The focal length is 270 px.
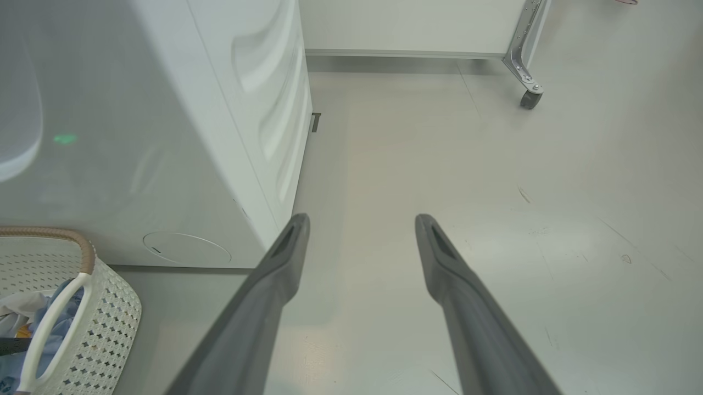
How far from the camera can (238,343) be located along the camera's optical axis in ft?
0.202

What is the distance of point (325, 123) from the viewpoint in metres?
0.678

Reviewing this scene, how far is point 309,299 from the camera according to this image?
40.5 centimetres

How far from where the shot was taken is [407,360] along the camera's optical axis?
35.5 cm

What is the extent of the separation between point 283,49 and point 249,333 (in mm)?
459

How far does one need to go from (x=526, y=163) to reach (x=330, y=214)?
1.481 ft

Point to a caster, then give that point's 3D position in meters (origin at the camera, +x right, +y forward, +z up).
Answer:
(530, 99), at (0.472, 0.693, 0.308)

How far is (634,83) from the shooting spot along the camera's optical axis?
0.821 meters

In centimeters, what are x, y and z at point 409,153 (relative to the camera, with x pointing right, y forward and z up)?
(13.2, 60.9, 14.3)

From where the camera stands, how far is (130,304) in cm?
35.7

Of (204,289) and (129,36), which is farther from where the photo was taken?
(204,289)

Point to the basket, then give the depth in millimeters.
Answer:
(110, 323), 308 millimeters

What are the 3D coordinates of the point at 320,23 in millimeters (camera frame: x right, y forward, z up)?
(-80, 700, 508)

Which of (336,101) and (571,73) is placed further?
(571,73)

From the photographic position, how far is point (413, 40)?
2.396ft

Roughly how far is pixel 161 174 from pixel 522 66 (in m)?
0.912

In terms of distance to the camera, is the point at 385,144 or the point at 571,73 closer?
the point at 385,144

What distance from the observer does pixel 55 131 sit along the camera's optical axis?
203 millimetres

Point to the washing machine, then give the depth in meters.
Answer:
[165,137], 0.209 meters

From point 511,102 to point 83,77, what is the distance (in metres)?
0.875
